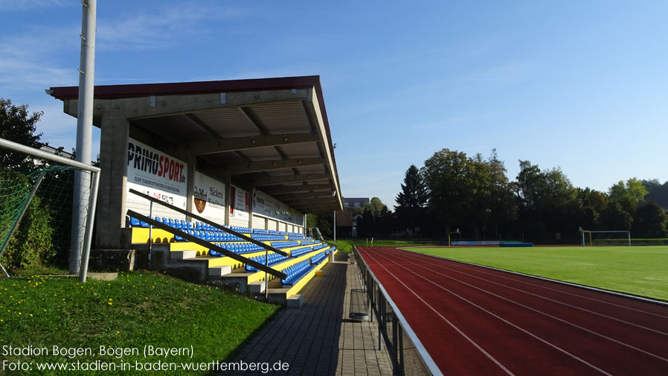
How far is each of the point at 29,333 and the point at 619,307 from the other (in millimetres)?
10872

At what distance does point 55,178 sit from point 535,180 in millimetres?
79437

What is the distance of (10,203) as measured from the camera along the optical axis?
256 inches

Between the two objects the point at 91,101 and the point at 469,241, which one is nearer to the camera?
the point at 91,101

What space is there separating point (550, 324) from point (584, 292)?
4.79 metres

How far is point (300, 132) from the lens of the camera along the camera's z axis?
43.3 feet

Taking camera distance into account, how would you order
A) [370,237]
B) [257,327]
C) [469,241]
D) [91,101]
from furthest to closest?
1. [370,237]
2. [469,241]
3. [91,101]
4. [257,327]

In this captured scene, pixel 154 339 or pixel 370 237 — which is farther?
pixel 370 237

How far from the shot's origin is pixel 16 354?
3379 mm

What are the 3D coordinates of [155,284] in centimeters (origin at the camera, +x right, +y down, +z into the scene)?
(-299, 162, 666)

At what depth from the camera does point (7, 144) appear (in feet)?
15.1

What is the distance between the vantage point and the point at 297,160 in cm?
1792

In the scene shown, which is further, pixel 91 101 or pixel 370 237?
pixel 370 237

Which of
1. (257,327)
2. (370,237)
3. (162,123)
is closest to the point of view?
(257,327)

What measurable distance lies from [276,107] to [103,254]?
17.1ft

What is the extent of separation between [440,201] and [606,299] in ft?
193

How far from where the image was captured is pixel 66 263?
8.04 meters

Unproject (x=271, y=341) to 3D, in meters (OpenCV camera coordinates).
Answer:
(-0.85, 2.10, 5.46)

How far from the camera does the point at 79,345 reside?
12.6 ft

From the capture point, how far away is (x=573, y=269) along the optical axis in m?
17.8

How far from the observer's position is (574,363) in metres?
5.33

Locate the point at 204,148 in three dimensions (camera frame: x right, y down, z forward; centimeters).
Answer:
(-407, -124, 1255)

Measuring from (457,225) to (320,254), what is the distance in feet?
173
